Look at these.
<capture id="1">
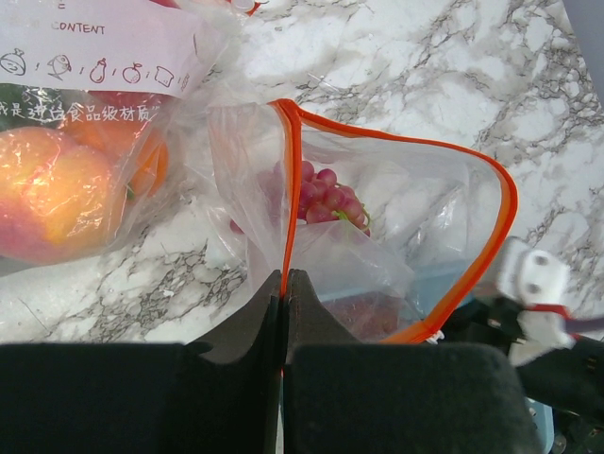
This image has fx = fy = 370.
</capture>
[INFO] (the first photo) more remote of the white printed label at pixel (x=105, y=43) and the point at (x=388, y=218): the point at (x=388, y=218)
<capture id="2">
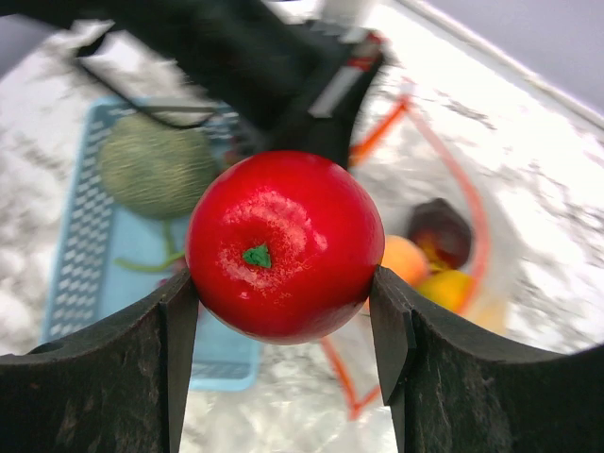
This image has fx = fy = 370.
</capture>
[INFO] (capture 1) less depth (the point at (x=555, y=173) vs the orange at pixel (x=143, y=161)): the orange at pixel (x=143, y=161)
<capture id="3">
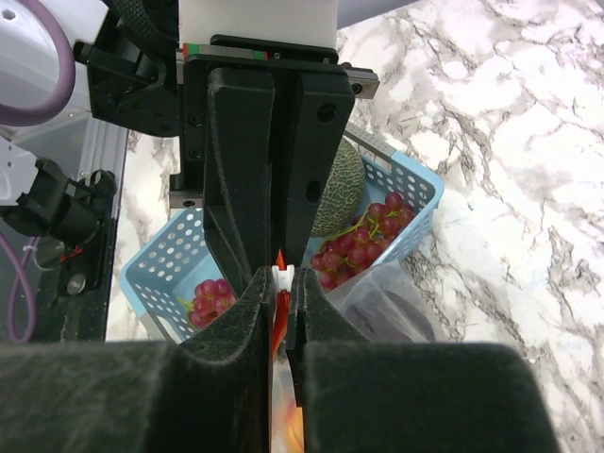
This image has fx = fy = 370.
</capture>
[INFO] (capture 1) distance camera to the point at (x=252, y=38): 35.7 cm
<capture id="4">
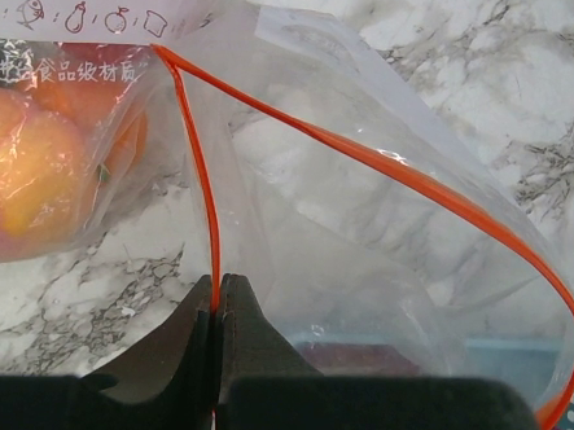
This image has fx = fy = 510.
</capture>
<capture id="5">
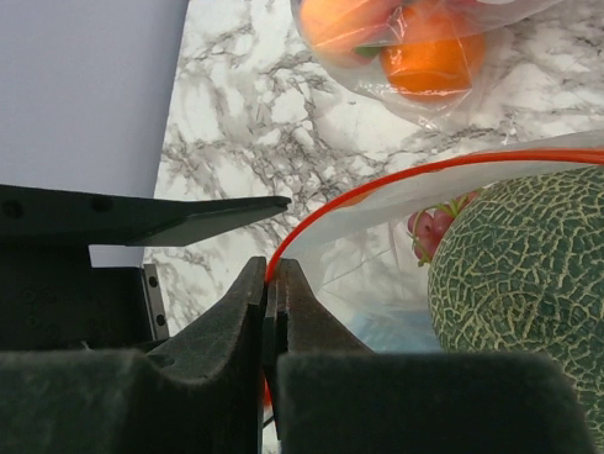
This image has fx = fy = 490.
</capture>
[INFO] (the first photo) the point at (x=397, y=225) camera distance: 41.2 cm
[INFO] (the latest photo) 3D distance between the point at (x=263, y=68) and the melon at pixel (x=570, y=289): 46.9 cm
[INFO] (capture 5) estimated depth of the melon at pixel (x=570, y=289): 17.4 cm
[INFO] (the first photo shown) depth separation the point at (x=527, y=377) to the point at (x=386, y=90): 15.7 cm
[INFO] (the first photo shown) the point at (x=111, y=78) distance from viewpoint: 20.2 cm
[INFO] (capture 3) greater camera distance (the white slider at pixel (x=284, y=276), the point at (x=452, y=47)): the point at (x=452, y=47)
